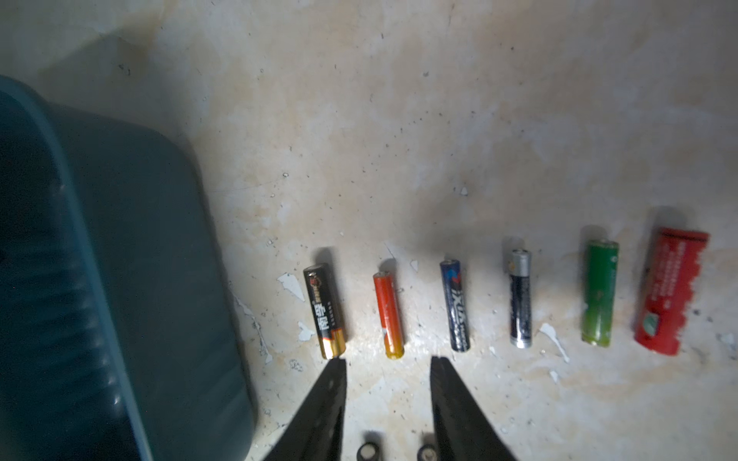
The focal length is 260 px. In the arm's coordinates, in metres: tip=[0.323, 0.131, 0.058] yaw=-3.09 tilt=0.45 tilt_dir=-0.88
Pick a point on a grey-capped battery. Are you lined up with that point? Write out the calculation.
Grey-capped battery: pixel (519, 267)
Where the gripper would land: (410, 315)
Error right in the image ≈ 0.050 m
Error up in the image ≈ 0.030 m
Image right, in the arm's axes = (cos(yaw), sin(yaw)) = (cos(-3.09), sin(-3.09)) = (-0.999, -0.052)
Image up, in the arm's axes = (-sin(yaw), cos(yaw)) = (0.052, -0.999)
Move = error right * image right + error up * image up = 0.050 * (-0.999, -0.052) + 0.030 * (0.052, -0.999) = (-0.048, -0.033) m
Goal = tip + move = (0.323, 0.131) + (-0.048, -0.033) = (0.275, 0.098) m
Length of the move = sqrt((-0.048)^2 + (-0.033)^2) = 0.058 m
Lined up (within 0.02 m)? 0.058 >= 0.02, so no
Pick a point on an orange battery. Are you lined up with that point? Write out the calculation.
Orange battery: pixel (383, 277)
Where the gripper would land: (410, 315)
Error right in the image ≈ -0.013 m
Error up in the image ≈ 0.022 m
Image right, in the arm's axes = (cos(yaw), sin(yaw)) = (cos(-3.09), sin(-3.09)) = (-0.999, -0.052)
Image up, in the arm's axes = (-sin(yaw), cos(yaw)) = (0.052, -0.999)
Move = error right * image right + error up * image up = -0.013 * (-0.999, -0.052) + 0.022 * (0.052, -0.999) = (0.014, -0.021) m
Goal = tip + move = (0.323, 0.131) + (0.014, -0.021) = (0.337, 0.110) m
Length of the move = sqrt(0.014^2 + (-0.021)^2) = 0.025 m
Lined up (within 0.02 m)? 0.025 >= 0.02, so no
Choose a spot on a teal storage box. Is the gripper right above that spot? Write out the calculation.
Teal storage box: pixel (124, 377)
Where the gripper would land: (410, 315)
Error right in the image ≈ -0.108 m
Error up in the image ≈ -0.009 m
Image right, in the arm's axes = (cos(yaw), sin(yaw)) = (cos(-3.09), sin(-3.09)) = (-0.999, -0.052)
Image up, in the arm's axes = (-sin(yaw), cos(yaw)) = (0.052, -0.999)
Move = error right * image right + error up * image up = -0.108 * (-0.999, -0.052) + (-0.009) * (0.052, -0.999) = (0.107, 0.015) m
Goal = tip + move = (0.323, 0.131) + (0.107, 0.015) = (0.430, 0.146) m
Length of the move = sqrt(0.107^2 + 0.015^2) = 0.108 m
Lined up (within 0.02 m)? 0.108 >= 0.02, so no
